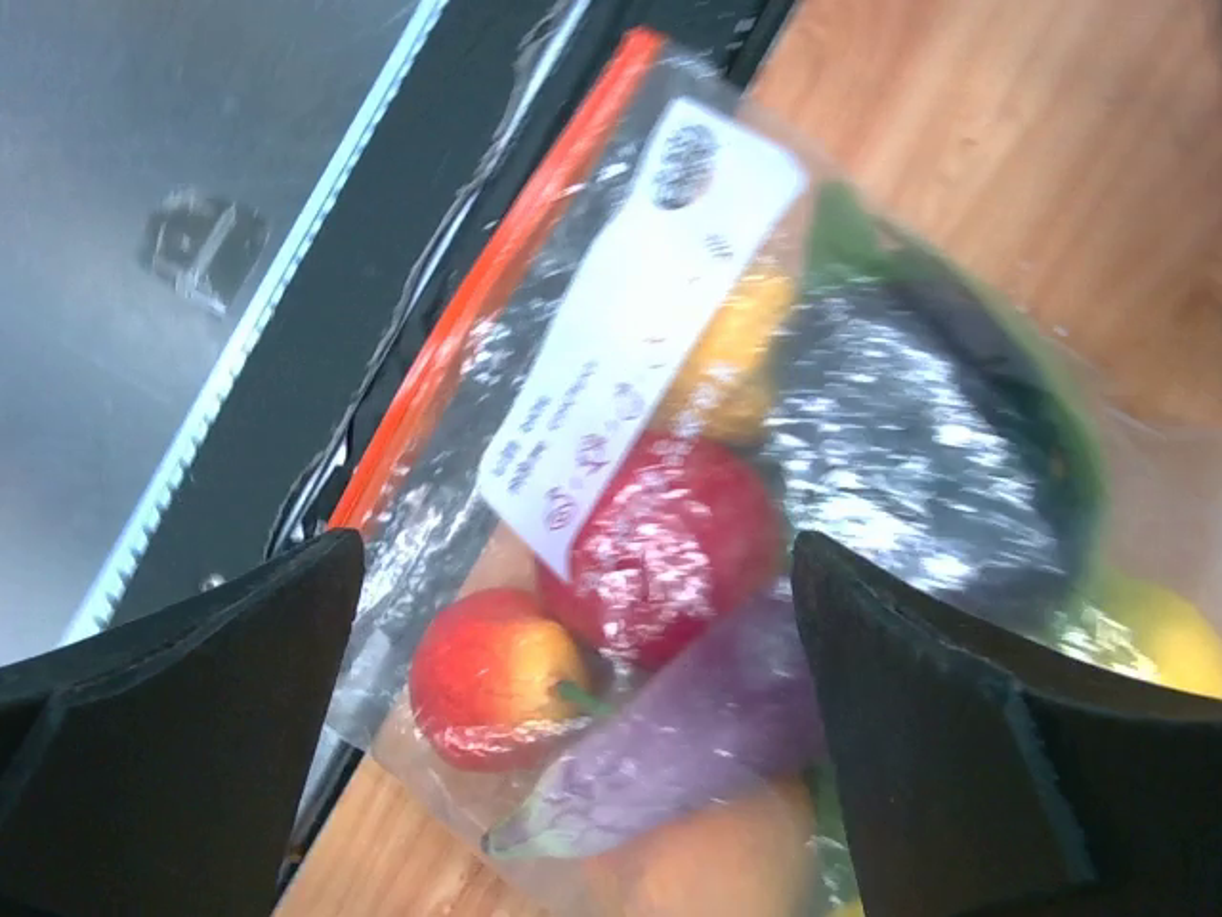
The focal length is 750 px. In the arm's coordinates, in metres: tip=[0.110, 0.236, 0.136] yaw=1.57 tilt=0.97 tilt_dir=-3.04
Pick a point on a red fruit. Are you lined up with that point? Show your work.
Red fruit: at (676, 545)
Going straight down, the gripper lands at: (609, 543)
Gap right in the picture ≈ 0.018 m
Gap up in the picture ≈ -0.001 m
Picture right, in the arm's axes = (cos(yaw), sin(yaw)) = (cos(1.57), sin(1.57)) = (0.001, 1.000)
Picture up, in the arm's axes = (-sin(yaw), cos(yaw)) = (-1.000, 0.001)
Move = gap right * picture right + gap up * picture up = 0.018 * (0.001, 1.000) + (-0.001) * (-1.000, 0.001) = (0.001, 0.018) m
Target = tip + move = (0.110, 0.236) + (0.001, 0.018) = (0.111, 0.254) m
Length of the move = sqrt(0.001^2 + 0.018^2) = 0.018 m
Lined up (within 0.02 m)? 0.018 < 0.02, so yes
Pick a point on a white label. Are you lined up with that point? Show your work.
White label: at (715, 186)
Going straight down, the gripper lands at: (609, 543)
Gap right in the picture ≈ 0.029 m
Gap up in the picture ≈ 0.103 m
Picture right, in the arm's axes = (cos(yaw), sin(yaw)) = (cos(1.57), sin(1.57)) = (0.001, 1.000)
Picture up, in the arm's axes = (-sin(yaw), cos(yaw)) = (-1.000, 0.001)
Move = gap right * picture right + gap up * picture up = 0.029 * (0.001, 1.000) + 0.103 * (-1.000, 0.001) = (-0.103, 0.029) m
Target = tip + move = (0.110, 0.236) + (-0.103, 0.029) = (0.007, 0.265) m
Length of the move = sqrt((-0.103)^2 + 0.029^2) = 0.107 m
Lined up (within 0.02 m)? 0.107 >= 0.02, so no
